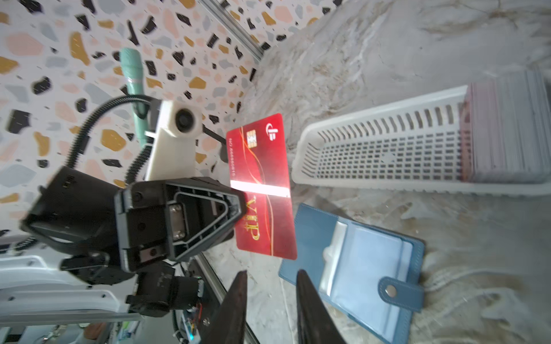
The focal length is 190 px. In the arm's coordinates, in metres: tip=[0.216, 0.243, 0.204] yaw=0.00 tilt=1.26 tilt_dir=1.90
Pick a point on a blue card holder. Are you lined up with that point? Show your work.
Blue card holder: pixel (357, 267)
Spot straight below the gripper: (384, 301)
Error right in the image: about -0.031 m
Error up in the image: about 0.037 m
Image right, in the arm's axes = (cos(yaw), sin(yaw)) = (cos(0.00), sin(0.00)) = (1.000, 0.000)
Image up, in the arm's axes = (-sin(yaw), cos(yaw)) = (0.000, 1.000)
Move = error right * image right + error up * image up = -0.031 * (1.000, 0.000) + 0.037 * (0.000, 1.000) = (-0.031, 0.037) m
New position = tip + move = (0.216, 0.243) + (-0.031, 0.037) = (0.185, 0.280) m
Distance to move = sqrt((-0.031)^2 + 0.037^2) = 0.048 m
Lined up (within 0.02 m)? 0.048 >= 0.02, so no
